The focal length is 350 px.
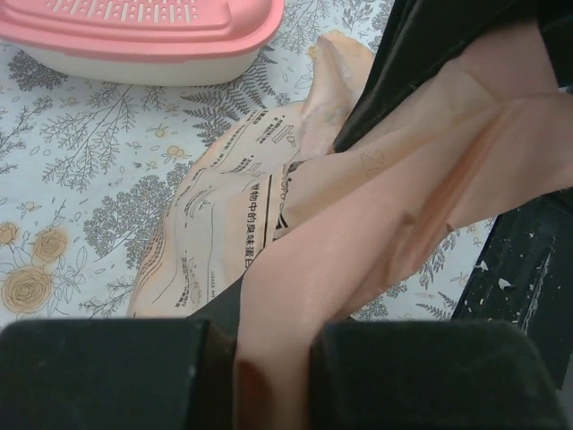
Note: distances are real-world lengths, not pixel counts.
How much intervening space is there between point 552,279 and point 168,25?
18.04 inches

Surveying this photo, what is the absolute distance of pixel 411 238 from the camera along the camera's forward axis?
9.4cm

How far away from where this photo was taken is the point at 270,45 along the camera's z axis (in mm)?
418

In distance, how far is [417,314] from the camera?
34.1 cm

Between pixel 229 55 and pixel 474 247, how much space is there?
314 millimetres

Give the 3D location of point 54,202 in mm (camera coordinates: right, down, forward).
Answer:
(-210, -15, 324)

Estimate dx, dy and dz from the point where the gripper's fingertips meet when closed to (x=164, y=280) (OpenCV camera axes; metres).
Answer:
(-0.070, 0.021, 0.068)

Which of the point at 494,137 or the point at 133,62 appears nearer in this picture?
the point at 494,137

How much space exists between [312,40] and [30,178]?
13.59 inches

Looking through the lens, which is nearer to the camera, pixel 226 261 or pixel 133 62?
pixel 226 261

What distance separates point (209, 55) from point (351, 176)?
0.232 meters

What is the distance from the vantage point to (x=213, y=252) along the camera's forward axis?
18.0cm

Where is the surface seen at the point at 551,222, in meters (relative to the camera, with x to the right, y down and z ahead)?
(0.313, 0.005, 0.399)

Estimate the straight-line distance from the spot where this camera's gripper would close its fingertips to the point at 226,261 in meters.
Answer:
0.034

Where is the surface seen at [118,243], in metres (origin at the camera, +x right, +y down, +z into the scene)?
(-0.148, 0.023, 0.321)

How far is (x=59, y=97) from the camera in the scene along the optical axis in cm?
35.7

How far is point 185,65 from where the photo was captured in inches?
12.79

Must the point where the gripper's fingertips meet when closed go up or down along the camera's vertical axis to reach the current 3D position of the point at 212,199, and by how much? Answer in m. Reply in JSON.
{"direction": "up", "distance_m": 0.028}

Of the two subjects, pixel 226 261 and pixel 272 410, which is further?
pixel 226 261

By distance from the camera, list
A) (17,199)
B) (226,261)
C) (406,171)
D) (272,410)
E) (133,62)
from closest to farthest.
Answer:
(272,410), (406,171), (226,261), (133,62), (17,199)

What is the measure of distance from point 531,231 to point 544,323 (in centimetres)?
10.1

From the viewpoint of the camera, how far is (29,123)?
0.344 m

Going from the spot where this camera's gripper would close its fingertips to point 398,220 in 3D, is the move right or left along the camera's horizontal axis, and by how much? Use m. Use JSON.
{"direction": "right", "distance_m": 0.031}

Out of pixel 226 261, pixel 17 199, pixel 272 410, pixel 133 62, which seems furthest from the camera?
pixel 17 199

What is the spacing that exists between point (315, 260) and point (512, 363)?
0.053m

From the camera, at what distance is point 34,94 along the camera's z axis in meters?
0.354

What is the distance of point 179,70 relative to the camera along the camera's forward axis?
0.333 meters
